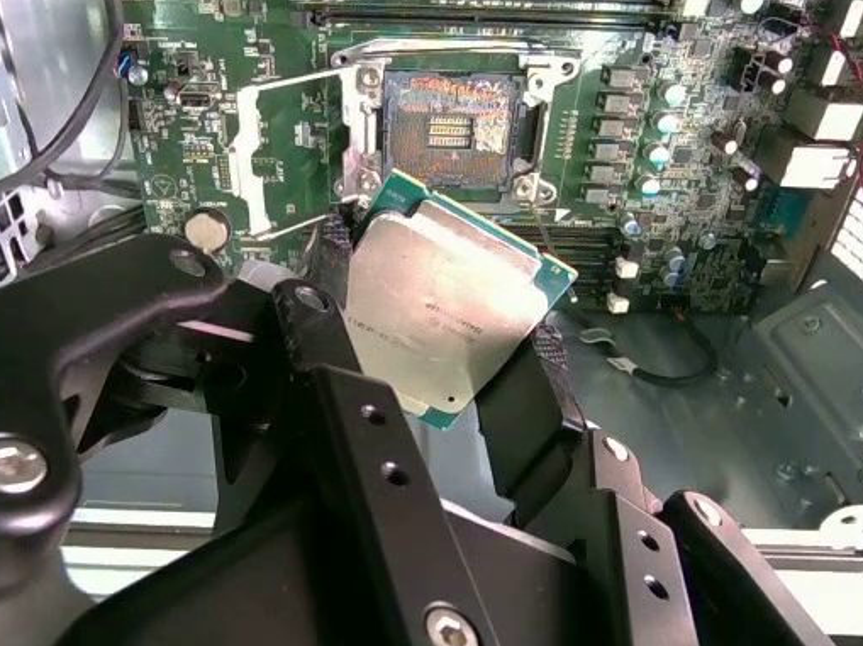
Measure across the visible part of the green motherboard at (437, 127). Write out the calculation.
Real span: about 30.2 cm
Edges: (131, 127), (862, 127)
Span in pixels = 862 - 131 = 731 px
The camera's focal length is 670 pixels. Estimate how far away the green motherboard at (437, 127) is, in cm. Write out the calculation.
Depth = focal length * real span / span in pixels = 670 * 30.2 / 731 = 27.7 cm
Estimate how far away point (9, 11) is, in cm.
28.5
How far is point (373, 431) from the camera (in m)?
0.085
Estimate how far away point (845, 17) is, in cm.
25.2
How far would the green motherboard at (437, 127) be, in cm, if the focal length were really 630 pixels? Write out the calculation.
Depth = focal length * real span / span in pixels = 630 * 30.2 / 731 = 26.0 cm
